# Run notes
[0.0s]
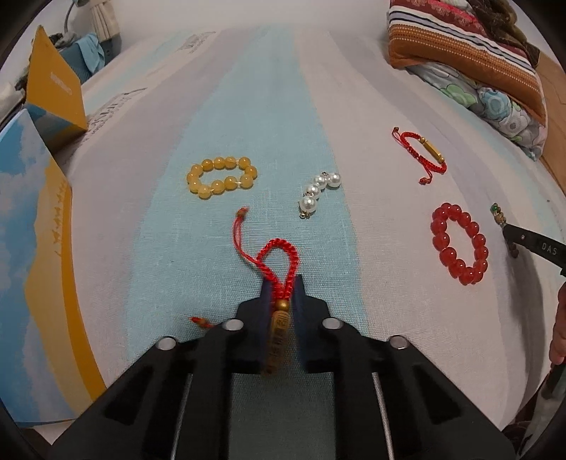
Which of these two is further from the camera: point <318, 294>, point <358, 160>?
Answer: Point <358, 160>.
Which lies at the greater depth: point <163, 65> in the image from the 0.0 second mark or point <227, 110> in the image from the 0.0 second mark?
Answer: Point <163, 65> in the image from the 0.0 second mark.
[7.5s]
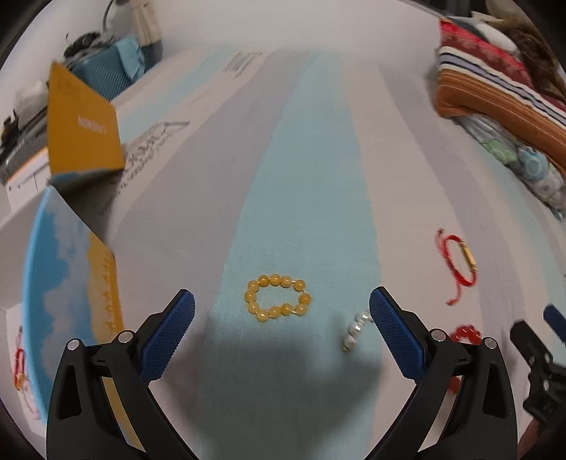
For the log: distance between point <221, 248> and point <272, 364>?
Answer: 11.6cm.
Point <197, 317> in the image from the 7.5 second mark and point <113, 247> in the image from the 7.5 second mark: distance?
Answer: 13.8cm.
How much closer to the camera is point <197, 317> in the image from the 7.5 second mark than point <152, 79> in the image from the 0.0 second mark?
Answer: 18.1cm.
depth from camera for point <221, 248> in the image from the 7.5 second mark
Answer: 20.3cm.
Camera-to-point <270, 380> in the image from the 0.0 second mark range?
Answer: 9.3cm.
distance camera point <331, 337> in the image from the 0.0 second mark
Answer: 7.1cm.
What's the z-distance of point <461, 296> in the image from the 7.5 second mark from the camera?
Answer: 17.2cm.
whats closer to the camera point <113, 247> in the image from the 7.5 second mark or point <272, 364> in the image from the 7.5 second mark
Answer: Point <272, 364> in the image from the 7.5 second mark.
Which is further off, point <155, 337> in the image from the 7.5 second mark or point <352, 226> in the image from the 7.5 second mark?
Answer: Point <352, 226> in the image from the 7.5 second mark.
